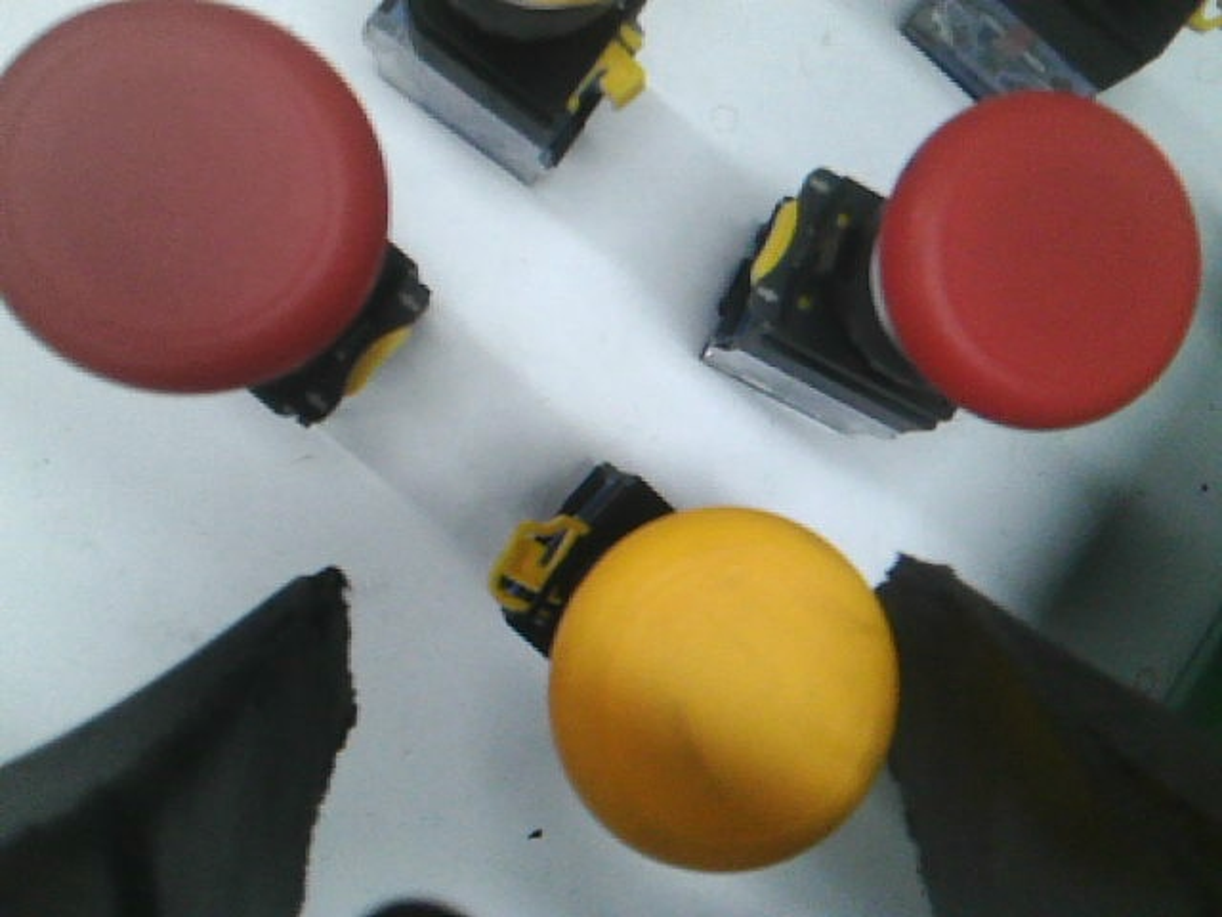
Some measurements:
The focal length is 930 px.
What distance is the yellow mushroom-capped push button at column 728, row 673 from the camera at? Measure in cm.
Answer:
around 9.8 cm
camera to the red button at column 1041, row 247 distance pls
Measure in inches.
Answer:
around 4.1 in
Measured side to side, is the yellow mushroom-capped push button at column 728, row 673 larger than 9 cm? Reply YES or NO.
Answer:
NO
